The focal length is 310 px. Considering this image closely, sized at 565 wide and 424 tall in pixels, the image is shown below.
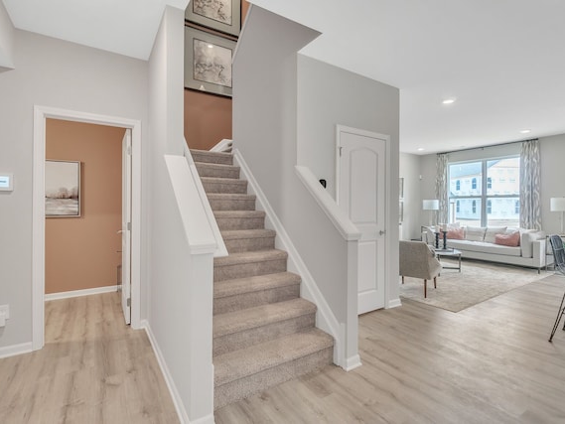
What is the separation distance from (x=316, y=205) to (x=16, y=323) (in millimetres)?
2703

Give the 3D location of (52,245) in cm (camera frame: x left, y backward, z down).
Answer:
(301, -403, 44)

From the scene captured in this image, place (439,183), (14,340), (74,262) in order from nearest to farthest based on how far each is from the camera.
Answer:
(14,340)
(74,262)
(439,183)

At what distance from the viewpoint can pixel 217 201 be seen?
3.29 meters

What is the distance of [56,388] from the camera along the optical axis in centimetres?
209

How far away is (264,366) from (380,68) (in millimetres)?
3004

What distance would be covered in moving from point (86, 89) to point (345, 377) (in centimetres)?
331

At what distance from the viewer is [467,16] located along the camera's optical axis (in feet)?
7.46

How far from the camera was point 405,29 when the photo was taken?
8.10ft

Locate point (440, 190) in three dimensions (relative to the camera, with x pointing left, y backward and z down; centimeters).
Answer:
(-434, -838, -60)

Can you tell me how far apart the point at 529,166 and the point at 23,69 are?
28.0 ft

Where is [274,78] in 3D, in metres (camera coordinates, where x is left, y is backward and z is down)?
(0.08, -3.21, -1.39)

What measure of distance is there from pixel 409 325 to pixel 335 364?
121cm

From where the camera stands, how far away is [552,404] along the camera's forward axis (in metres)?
1.91

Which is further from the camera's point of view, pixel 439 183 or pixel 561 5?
pixel 439 183

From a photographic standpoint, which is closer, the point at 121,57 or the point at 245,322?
the point at 245,322

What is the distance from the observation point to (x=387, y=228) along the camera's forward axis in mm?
3641

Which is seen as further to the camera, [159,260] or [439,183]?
[439,183]

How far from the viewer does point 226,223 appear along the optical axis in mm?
3132

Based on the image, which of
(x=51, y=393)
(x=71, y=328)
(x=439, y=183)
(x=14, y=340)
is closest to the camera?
(x=51, y=393)

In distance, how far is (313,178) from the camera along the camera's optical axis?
8.93ft

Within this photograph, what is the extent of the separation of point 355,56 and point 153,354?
3244 millimetres

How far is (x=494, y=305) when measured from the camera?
383cm
